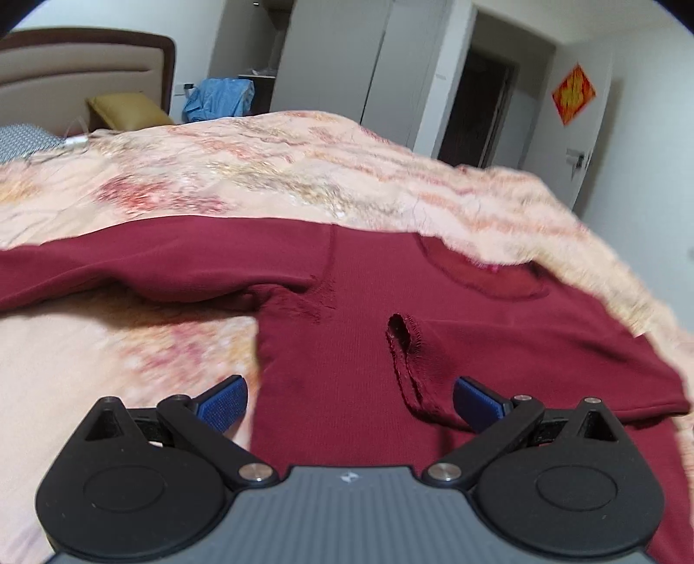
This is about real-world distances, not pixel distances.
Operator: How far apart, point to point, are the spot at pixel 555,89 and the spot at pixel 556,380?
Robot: The distance is about 2.87m.
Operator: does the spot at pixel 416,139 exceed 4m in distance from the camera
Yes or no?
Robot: No
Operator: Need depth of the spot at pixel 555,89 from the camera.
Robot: About 1.82m from the camera.
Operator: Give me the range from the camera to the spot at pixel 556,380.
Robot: Maybe 0.19m.
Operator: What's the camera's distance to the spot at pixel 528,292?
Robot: Looks like 0.31m.
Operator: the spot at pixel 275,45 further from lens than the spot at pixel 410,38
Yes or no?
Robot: Yes
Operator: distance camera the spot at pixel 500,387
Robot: The depth is 0.18m.
